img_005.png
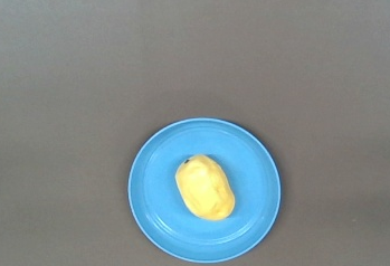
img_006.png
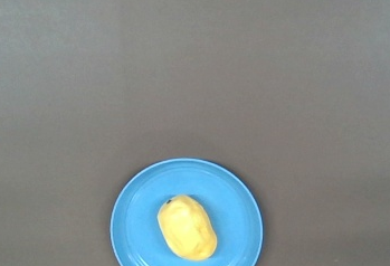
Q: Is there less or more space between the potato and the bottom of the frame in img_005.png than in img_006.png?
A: More
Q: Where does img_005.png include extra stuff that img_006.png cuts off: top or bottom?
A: Bottom
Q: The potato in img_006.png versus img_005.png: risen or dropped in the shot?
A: Dropped
